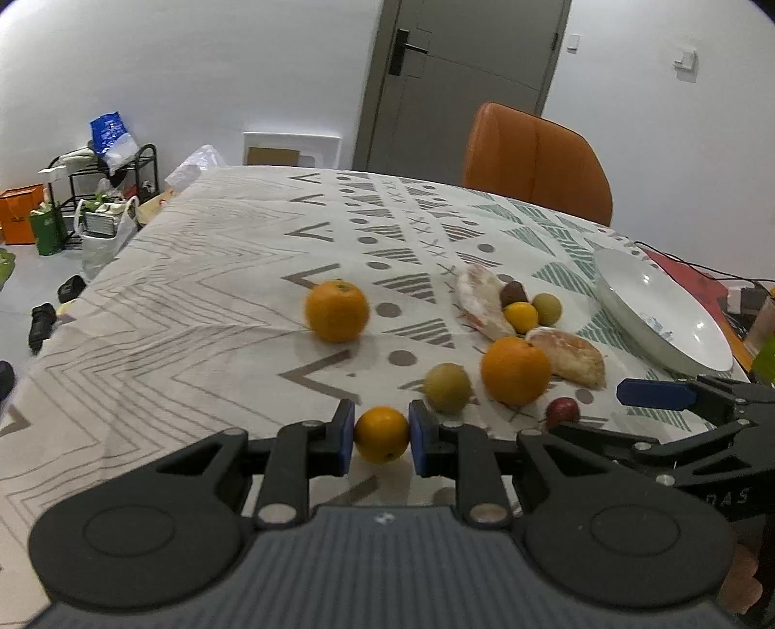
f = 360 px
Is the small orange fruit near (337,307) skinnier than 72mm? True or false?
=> true
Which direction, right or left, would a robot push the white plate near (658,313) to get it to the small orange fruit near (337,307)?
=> left
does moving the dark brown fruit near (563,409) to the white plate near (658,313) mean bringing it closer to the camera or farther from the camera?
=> farther
